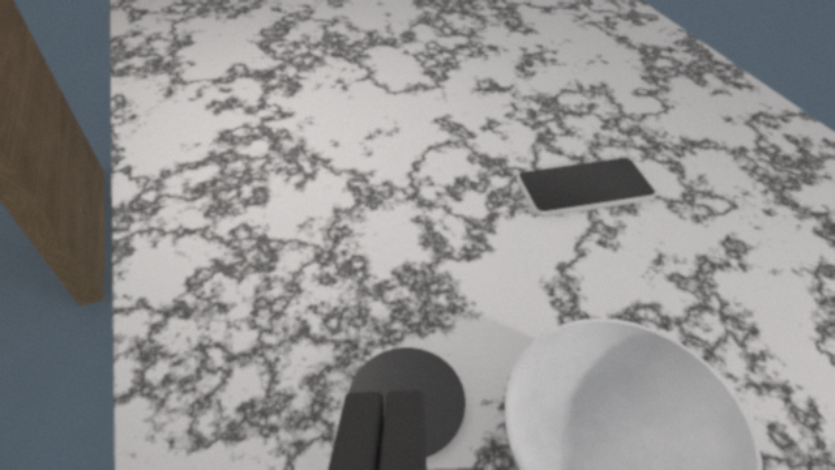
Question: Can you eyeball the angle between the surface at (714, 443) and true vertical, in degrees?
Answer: 33

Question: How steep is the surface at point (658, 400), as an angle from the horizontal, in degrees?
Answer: 44

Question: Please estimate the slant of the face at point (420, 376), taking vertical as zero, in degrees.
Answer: 90

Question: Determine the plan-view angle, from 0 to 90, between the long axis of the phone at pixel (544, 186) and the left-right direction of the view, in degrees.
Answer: 13

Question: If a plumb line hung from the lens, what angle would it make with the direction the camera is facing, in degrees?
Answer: 43

